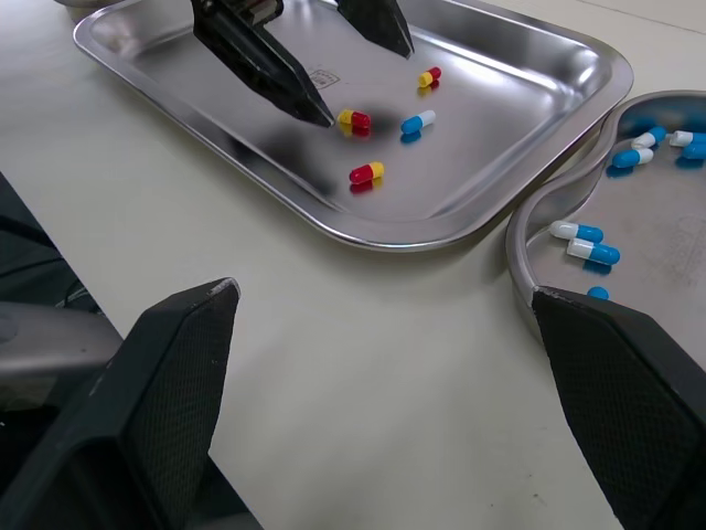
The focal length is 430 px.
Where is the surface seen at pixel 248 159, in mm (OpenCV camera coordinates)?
(-48, -50, 196)

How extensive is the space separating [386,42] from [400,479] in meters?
0.23

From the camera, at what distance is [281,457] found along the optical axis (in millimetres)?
139

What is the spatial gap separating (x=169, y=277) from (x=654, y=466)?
0.18 m

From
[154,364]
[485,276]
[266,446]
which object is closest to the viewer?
[154,364]

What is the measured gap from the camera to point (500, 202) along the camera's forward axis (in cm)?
17.1

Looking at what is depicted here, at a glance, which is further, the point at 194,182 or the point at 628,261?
the point at 194,182

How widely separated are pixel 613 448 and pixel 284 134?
21.8 centimetres

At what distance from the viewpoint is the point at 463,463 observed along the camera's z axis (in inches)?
5.32

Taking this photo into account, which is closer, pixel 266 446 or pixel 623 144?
pixel 266 446

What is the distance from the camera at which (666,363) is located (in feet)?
0.21

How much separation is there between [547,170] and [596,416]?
13.6 cm

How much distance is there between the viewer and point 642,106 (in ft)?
0.70

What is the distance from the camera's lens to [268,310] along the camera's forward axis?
6.82 inches

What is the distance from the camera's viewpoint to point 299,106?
210 millimetres

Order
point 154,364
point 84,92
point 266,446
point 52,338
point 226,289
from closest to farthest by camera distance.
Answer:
1. point 154,364
2. point 226,289
3. point 266,446
4. point 84,92
5. point 52,338

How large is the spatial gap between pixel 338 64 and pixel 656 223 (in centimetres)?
21.7

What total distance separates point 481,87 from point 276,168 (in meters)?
0.15

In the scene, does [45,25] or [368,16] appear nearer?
[368,16]

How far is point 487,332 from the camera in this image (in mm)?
162

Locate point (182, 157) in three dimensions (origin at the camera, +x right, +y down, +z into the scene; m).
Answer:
(-0.095, -0.062, 0.237)

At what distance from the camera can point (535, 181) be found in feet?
0.60

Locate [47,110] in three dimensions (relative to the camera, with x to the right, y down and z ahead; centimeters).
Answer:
(-19.7, -10.2, 27.3)
